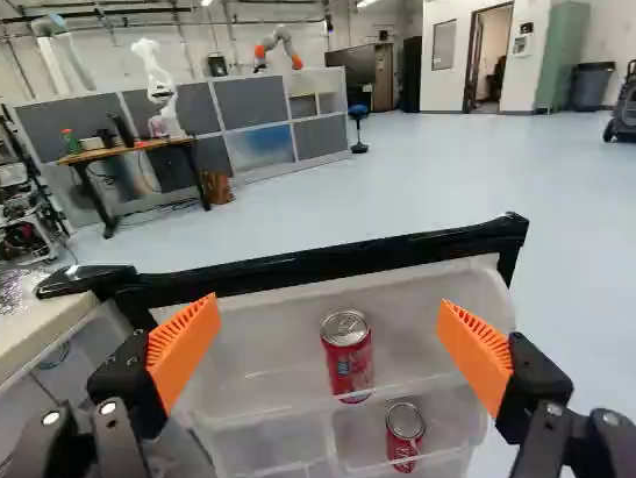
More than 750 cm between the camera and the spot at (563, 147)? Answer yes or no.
no
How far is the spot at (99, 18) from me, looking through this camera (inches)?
roughly 231.0 in
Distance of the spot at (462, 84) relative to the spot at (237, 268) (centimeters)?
roughly 811.8 cm
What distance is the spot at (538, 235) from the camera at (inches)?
roughly 69.1 in
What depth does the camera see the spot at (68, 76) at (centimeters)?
roughly 295.4 cm
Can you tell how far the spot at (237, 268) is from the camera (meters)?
roughly 0.288 m
